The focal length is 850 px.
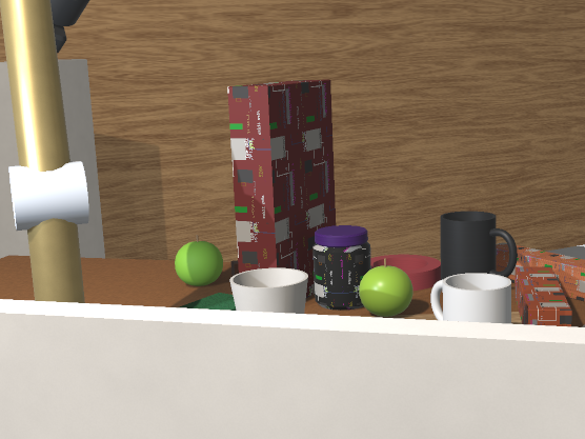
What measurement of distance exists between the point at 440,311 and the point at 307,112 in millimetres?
320

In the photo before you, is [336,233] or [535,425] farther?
[336,233]

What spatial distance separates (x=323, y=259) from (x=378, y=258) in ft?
0.606

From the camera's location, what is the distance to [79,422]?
1.294ft

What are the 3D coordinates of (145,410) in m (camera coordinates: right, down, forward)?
(-0.066, 0.085, 0.382)

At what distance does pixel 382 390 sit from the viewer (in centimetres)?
34.5

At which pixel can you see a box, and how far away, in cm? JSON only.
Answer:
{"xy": [541, 297], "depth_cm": 92.0}

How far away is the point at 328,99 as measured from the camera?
113.8 centimetres

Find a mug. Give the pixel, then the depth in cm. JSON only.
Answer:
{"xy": [472, 244], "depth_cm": 107.7}

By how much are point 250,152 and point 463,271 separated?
315 millimetres

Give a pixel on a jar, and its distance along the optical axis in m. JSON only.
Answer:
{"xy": [340, 265], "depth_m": 1.032}

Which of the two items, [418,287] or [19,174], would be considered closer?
[19,174]

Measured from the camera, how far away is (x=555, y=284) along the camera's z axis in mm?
966

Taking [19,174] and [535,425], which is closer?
[535,425]

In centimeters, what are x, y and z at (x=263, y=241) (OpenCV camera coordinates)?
(-3.5, 2.7, 103.3)

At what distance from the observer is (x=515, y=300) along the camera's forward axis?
105.3 centimetres

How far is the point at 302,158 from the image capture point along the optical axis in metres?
1.077

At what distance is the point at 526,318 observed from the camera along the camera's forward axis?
89.8 cm

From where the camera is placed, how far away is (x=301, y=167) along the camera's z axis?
1.076 meters

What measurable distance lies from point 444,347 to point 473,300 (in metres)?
0.518
